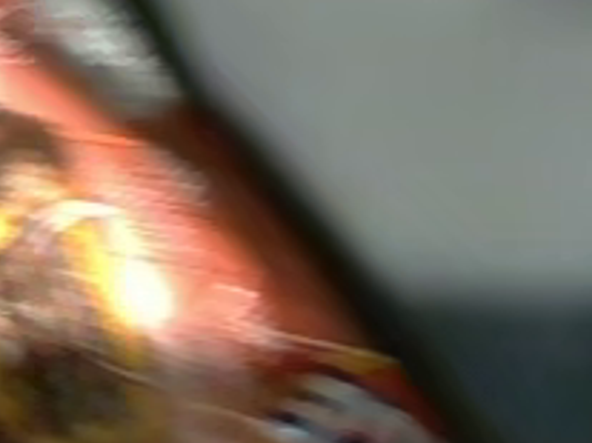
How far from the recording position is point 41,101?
75 mm

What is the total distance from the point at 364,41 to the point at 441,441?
39 millimetres

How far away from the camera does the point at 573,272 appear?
0.089m

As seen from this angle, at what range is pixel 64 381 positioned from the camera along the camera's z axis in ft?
0.277

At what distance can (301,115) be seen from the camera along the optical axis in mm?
85

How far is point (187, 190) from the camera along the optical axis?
0.079 m

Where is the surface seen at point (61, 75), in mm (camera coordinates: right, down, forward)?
(-19, -12, 74)

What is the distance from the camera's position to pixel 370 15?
3.14 inches

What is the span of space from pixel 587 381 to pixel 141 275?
46 mm

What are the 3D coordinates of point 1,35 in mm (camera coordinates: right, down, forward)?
(-23, -15, 73)

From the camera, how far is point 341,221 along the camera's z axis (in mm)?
90

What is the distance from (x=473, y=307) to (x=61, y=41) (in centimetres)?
4.7

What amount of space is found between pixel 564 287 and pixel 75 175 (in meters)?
0.047

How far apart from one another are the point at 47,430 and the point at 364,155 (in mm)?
38

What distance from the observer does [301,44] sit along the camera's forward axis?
3.23 inches

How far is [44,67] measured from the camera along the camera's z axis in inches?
2.91

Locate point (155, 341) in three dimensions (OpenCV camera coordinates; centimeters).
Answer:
(-1.2, 1.0, 8.2)
